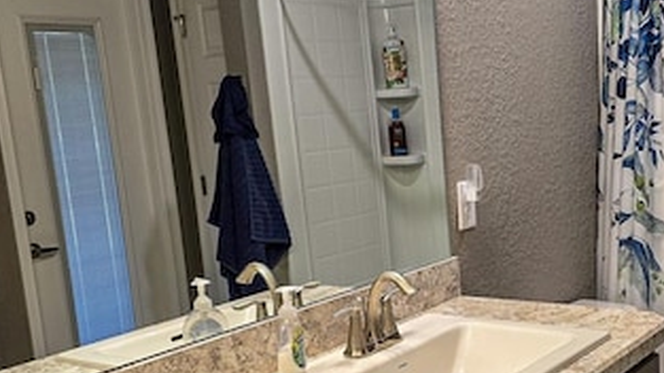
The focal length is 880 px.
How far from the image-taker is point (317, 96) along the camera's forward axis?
1898 mm

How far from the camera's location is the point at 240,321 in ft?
5.42

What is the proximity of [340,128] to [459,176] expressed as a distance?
0.40 m

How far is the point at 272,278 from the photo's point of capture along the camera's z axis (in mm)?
1750

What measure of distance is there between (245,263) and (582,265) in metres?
1.41

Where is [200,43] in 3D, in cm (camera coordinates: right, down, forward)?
(-22, -25, 160)

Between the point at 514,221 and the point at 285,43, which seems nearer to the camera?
the point at 285,43

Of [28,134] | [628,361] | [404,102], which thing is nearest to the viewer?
[28,134]

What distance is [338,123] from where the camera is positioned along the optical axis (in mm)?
1954

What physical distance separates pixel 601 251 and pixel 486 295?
0.60m

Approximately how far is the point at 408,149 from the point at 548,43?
708 millimetres

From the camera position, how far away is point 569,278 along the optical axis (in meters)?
2.66

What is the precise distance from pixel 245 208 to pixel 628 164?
4.50 feet

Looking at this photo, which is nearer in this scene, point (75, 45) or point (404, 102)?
point (75, 45)

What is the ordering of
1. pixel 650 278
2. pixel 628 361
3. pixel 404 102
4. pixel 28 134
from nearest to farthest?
pixel 28 134
pixel 628 361
pixel 404 102
pixel 650 278

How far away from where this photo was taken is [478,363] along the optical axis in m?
1.79

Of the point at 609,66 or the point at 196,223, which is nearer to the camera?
the point at 196,223

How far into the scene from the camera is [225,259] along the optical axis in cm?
166

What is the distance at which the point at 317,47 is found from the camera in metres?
1.91

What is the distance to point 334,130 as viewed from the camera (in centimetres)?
194

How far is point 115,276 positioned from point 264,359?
0.33 meters

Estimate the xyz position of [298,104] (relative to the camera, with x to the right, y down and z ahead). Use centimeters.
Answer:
(-7, -17, 185)

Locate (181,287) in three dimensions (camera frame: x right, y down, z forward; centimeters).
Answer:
(-26, 18, 158)
